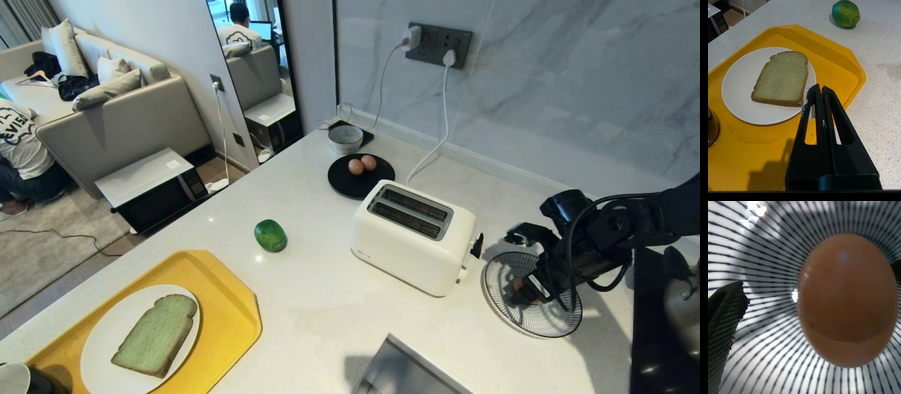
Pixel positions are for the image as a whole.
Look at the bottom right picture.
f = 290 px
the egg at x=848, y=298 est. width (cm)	4.0
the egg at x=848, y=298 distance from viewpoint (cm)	10.8
